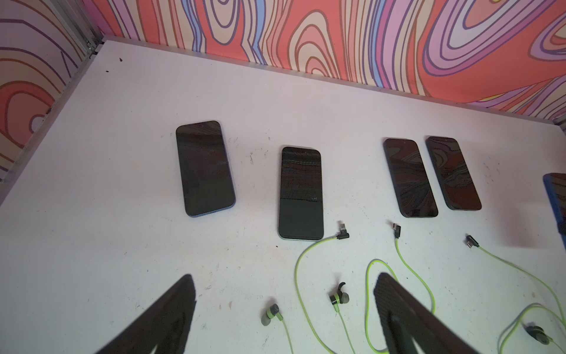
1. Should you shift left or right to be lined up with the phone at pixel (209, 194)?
Left
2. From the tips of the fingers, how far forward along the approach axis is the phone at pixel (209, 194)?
188 millimetres
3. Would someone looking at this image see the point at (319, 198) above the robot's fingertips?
Yes
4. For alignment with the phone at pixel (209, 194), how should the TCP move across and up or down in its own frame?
Left 111 millimetres; down 71 millimetres
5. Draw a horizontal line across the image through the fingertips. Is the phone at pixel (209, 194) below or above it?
Above
